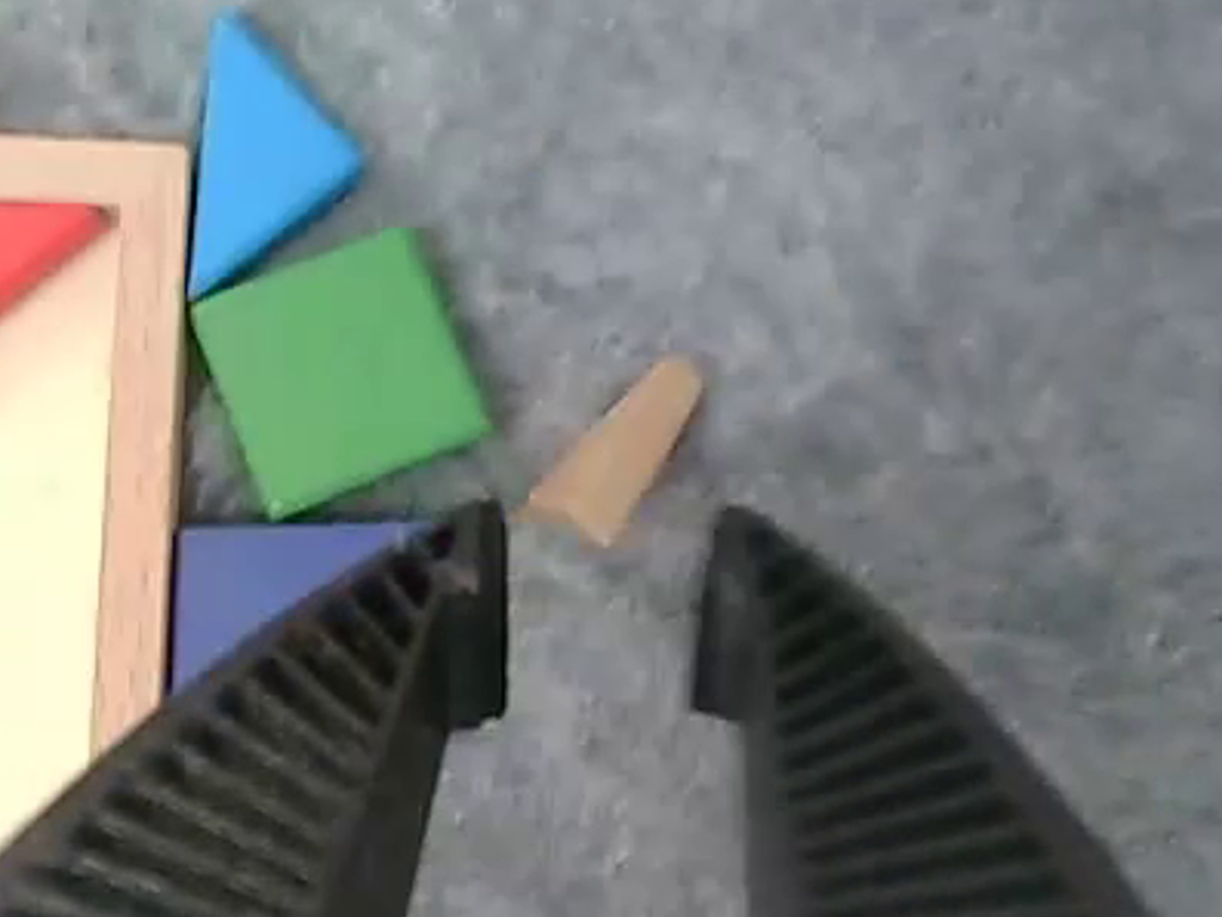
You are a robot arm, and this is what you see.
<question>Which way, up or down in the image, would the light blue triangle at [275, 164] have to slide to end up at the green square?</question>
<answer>down</answer>
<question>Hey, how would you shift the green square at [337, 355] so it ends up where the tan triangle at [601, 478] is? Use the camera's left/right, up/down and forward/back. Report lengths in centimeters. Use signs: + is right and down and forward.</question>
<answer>4.0, 2.0, 0.8</answer>
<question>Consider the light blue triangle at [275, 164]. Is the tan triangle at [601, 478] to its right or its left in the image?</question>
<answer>right</answer>
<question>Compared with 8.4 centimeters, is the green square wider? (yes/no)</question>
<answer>No</answer>
